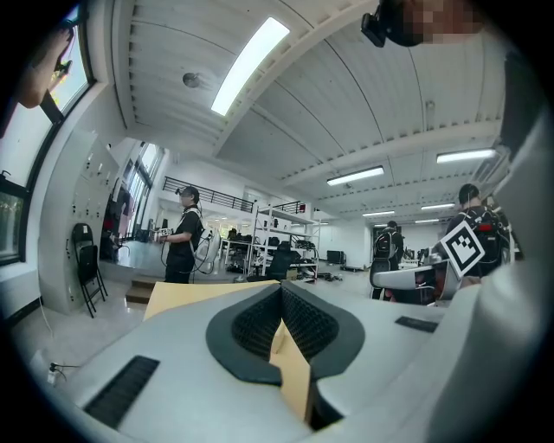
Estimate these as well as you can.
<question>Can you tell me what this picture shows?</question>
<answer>A wide-angle view over a gripper with black jaws shows a bright white room with lockers, shelving, and several people wearing dark clothes and gear.</answer>
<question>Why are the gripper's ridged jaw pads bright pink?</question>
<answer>They're black, not pink.</answer>
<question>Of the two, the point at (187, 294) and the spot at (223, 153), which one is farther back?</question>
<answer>spot at (223, 153)</answer>
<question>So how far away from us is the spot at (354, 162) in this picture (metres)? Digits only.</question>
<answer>2.08</answer>
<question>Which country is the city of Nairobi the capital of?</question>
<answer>Nairobi is the capital of Kenya.</answer>
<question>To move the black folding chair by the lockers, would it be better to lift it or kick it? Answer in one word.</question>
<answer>Lift</answer>
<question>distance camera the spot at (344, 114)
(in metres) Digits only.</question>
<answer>1.35</answer>
